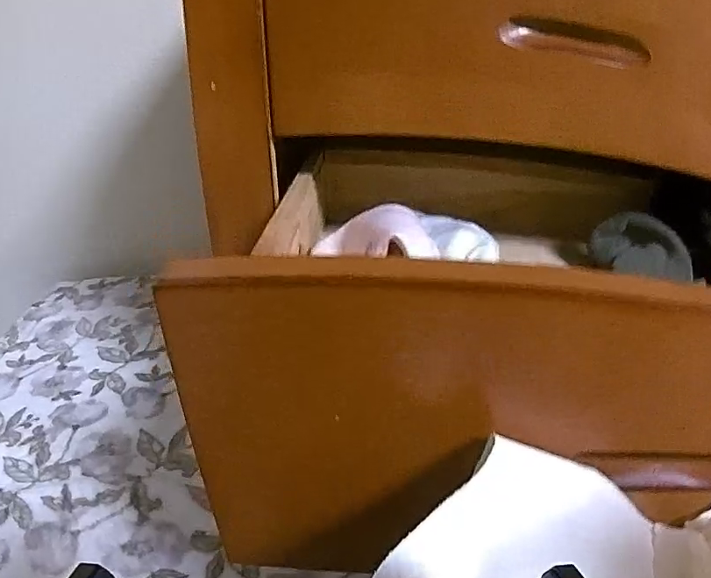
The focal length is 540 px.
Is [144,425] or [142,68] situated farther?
[142,68]

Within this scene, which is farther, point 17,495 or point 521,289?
point 17,495

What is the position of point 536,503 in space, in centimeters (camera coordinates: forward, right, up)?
(15.9, 6.0, -6.7)

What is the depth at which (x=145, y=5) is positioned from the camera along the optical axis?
24.88 inches

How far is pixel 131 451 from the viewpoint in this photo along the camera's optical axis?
1.473ft

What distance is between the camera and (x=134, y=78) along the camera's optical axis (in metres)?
0.68

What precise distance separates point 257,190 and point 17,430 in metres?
0.38

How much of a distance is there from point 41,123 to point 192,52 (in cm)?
56.9

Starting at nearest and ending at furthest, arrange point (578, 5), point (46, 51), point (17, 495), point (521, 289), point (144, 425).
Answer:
point (521, 289), point (578, 5), point (17, 495), point (144, 425), point (46, 51)

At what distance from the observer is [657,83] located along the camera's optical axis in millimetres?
295

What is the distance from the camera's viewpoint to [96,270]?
817mm

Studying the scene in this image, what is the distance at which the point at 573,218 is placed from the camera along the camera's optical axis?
0.44 m

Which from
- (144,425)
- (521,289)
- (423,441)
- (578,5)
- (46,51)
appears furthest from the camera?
(46,51)

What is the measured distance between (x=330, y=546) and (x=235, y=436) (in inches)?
2.85

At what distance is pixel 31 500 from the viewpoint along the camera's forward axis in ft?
1.28

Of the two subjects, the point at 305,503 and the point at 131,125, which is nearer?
the point at 305,503

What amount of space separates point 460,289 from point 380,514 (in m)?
0.10

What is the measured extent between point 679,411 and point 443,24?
0.807 ft

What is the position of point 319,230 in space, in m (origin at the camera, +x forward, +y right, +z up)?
(0.427, -0.028, 0.047)

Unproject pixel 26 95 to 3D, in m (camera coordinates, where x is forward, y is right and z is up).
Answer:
(0.687, -0.488, 0.333)

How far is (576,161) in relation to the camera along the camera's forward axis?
43.1cm

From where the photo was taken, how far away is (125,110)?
0.70 metres

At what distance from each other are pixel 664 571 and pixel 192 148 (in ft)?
2.40
